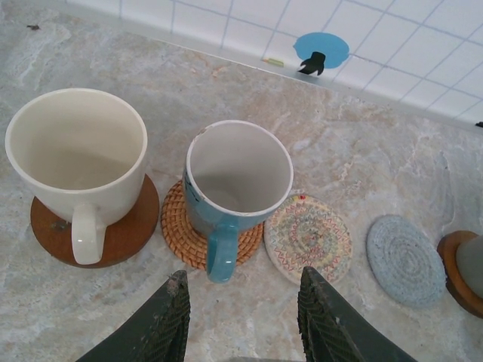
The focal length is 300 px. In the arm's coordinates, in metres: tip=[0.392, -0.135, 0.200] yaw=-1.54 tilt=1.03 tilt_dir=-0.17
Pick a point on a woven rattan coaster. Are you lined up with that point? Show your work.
Woven rattan coaster: at (185, 241)
Spot straight below the gripper: (175, 325)
Error right in the image ≈ 0.001 m
Error up in the image ≈ 0.073 m
Image right, in the arm's axes = (cos(yaw), sin(yaw)) = (cos(-1.54), sin(-1.54)) = (0.031, -1.000)
Image up, in the arm's axes = (-sin(yaw), cos(yaw)) = (1.000, 0.031)
Move = error right * image right + error up * image up = 0.001 * (0.031, -1.000) + 0.073 * (1.000, 0.031) = (0.073, 0.001) m
New position = tip + move = (0.392, -0.135) + (0.073, 0.001) = (0.465, -0.134) m
Distance to move = sqrt(0.073^2 + 0.001^2) = 0.073 m
Lined up (within 0.02 m)? 0.073 >= 0.02, so no
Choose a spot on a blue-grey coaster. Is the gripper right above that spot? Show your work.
Blue-grey coaster: at (406, 264)
Spot straight below the gripper: (175, 325)
Error right in the image ≈ 0.262 m
Error up in the image ≈ 0.068 m
Image right, in the arm's axes = (cos(yaw), sin(yaw)) = (cos(-1.54), sin(-1.54)) = (0.031, -1.000)
Image up, in the arm's axes = (-sin(yaw), cos(yaw)) = (1.000, 0.031)
Move = error right * image right + error up * image up = 0.262 * (0.031, -1.000) + 0.068 * (1.000, 0.031) = (0.076, -0.260) m
New position = tip + move = (0.392, -0.135) + (0.076, -0.260) = (0.468, -0.395) m
Distance to move = sqrt(0.076^2 + (-0.260)^2) = 0.271 m
Lined up (within 0.02 m)? 0.271 >= 0.02, so no
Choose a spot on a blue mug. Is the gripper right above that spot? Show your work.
Blue mug: at (238, 169)
Spot straight below the gripper: (175, 325)
Error right in the image ≈ 0.039 m
Error up in the image ≈ 0.131 m
Image right, in the arm's axes = (cos(yaw), sin(yaw)) = (cos(-1.54), sin(-1.54)) = (0.031, -1.000)
Image up, in the arm's axes = (-sin(yaw), cos(yaw)) = (1.000, 0.031)
Move = error right * image right + error up * image up = 0.039 * (0.031, -1.000) + 0.131 * (1.000, 0.031) = (0.132, -0.035) m
New position = tip + move = (0.392, -0.135) + (0.132, -0.035) = (0.524, -0.170) m
Distance to move = sqrt(0.132^2 + (-0.035)^2) = 0.137 m
Lined up (within 0.02 m)? 0.137 >= 0.02, so no
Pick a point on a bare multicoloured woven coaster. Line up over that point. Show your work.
Bare multicoloured woven coaster: at (306, 234)
Spot straight below the gripper: (175, 325)
Error right in the image ≈ 0.132 m
Error up in the image ≈ 0.093 m
Image right, in the arm's axes = (cos(yaw), sin(yaw)) = (cos(-1.54), sin(-1.54)) = (0.031, -1.000)
Image up, in the arm's axes = (-sin(yaw), cos(yaw)) = (1.000, 0.031)
Move = error right * image right + error up * image up = 0.132 * (0.031, -1.000) + 0.093 * (1.000, 0.031) = (0.097, -0.129) m
New position = tip + move = (0.392, -0.135) + (0.097, -0.129) = (0.489, -0.264) m
Distance to move = sqrt(0.097^2 + (-0.129)^2) = 0.161 m
Already lined up (within 0.02 m)? 0.161 >= 0.02, so no
